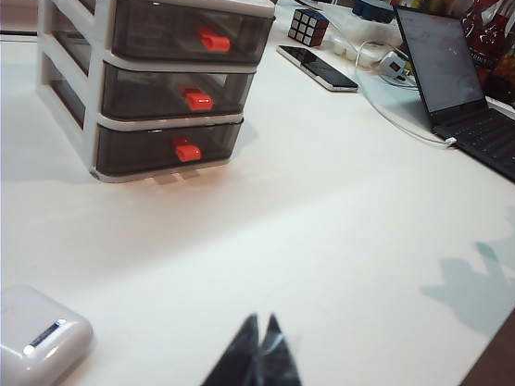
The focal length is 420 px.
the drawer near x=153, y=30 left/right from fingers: left 0.093 m
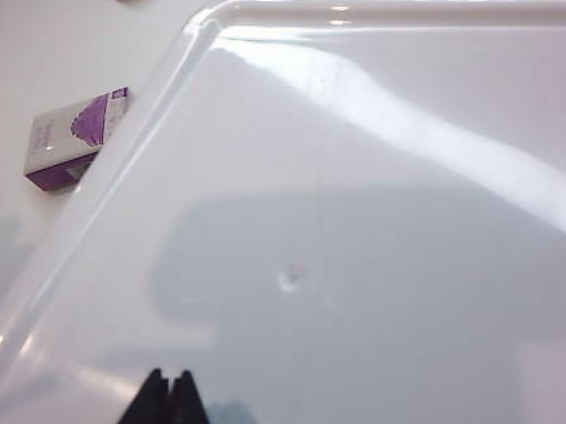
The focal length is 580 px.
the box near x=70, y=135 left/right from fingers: left 0.101 m
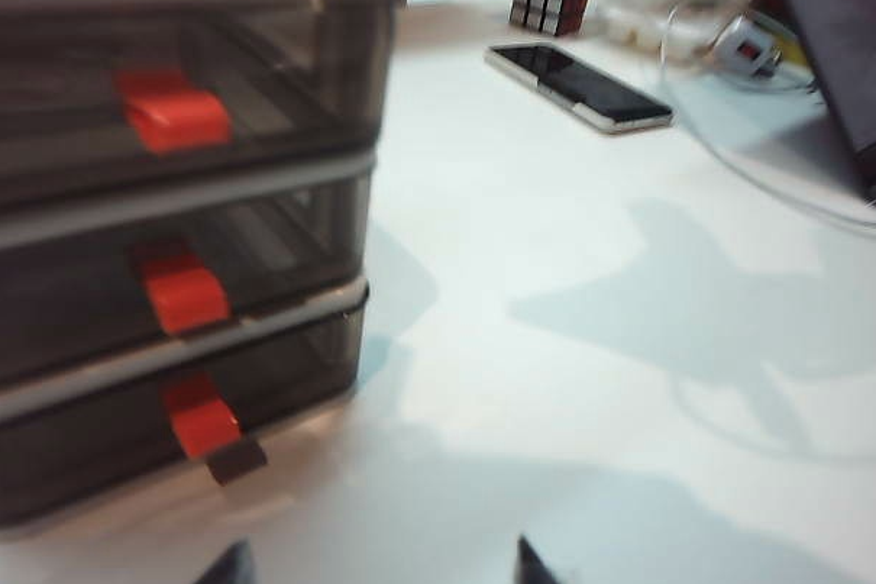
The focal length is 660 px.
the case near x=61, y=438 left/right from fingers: left 0.097 m
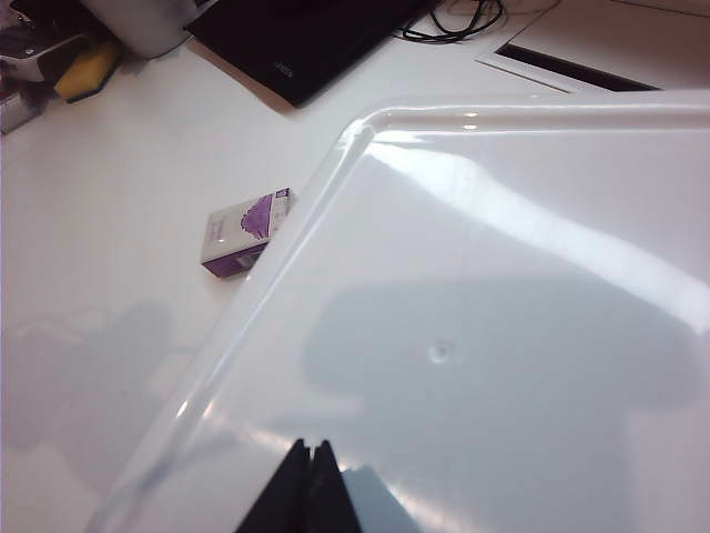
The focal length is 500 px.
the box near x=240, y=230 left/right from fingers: left 0.090 m
